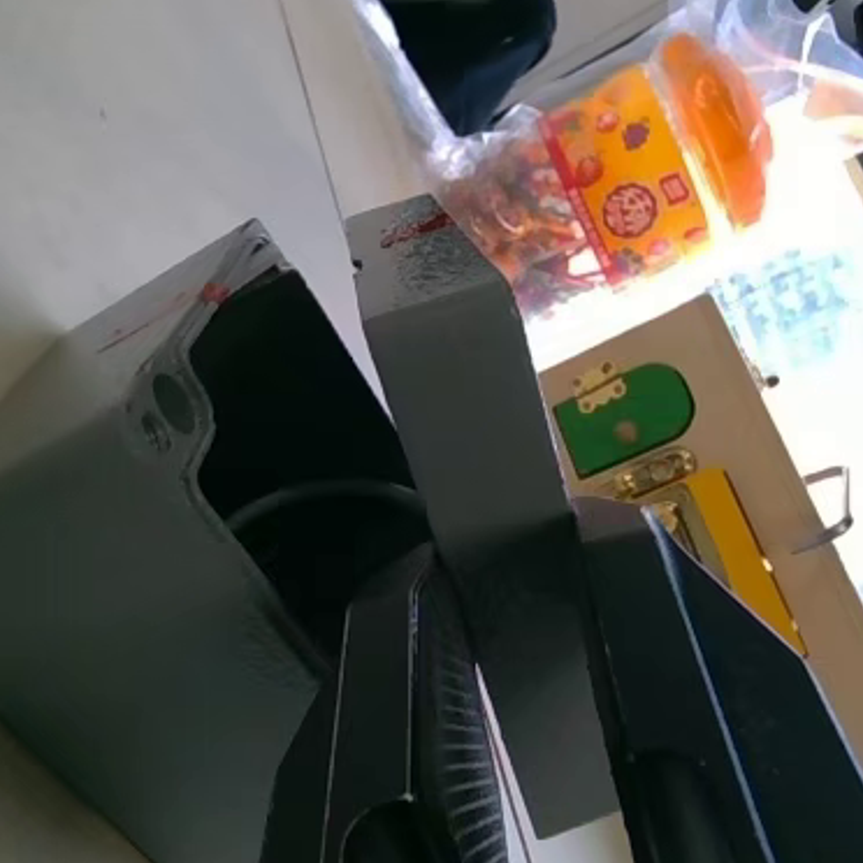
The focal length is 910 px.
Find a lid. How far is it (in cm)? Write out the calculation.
Position in the image: (465, 472)
Edges: (435, 532), (565, 488)
Size in the image = sqrt((565 - 435)^2 + (532 - 488)^2) = 137 px
Real size ≈ 1.4 cm
Depth = focal length * real size / size in the image = 910 * 1.4 / 137 = 9.3 cm
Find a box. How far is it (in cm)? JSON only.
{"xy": [91, 625], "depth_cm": 10.2}
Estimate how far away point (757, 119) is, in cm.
52.4
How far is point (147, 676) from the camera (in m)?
0.10
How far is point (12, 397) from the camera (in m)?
0.13
